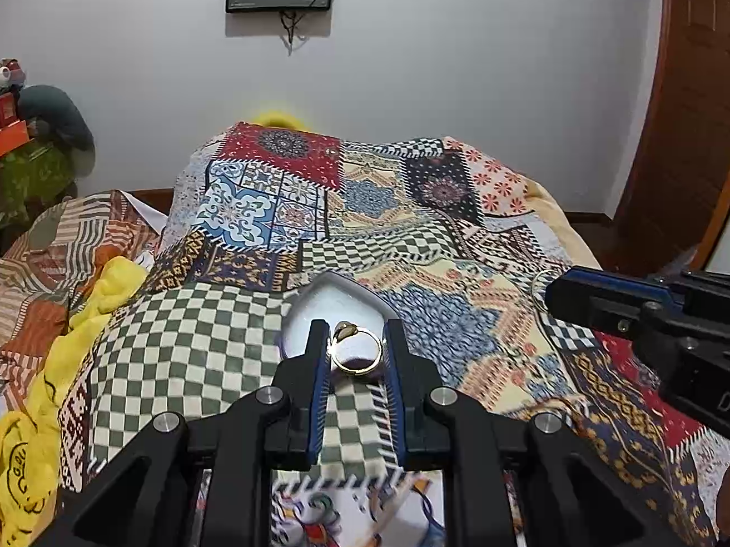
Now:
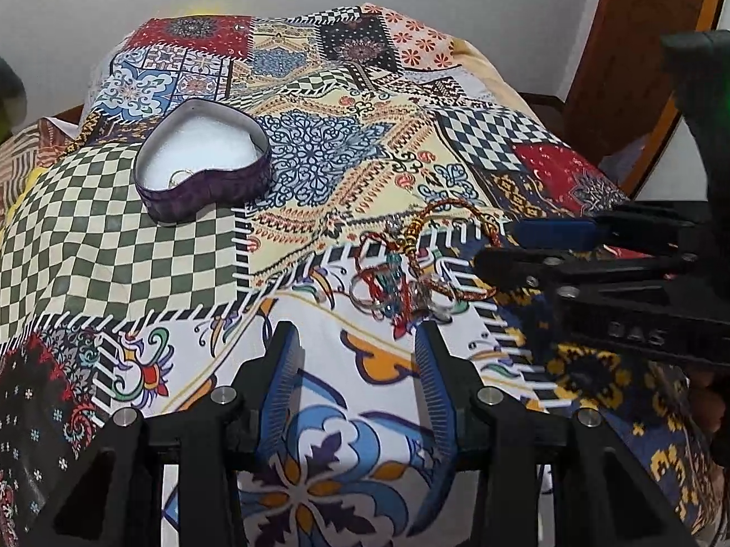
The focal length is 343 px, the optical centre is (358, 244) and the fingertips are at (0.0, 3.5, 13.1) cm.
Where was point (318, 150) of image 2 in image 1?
[437, 332]
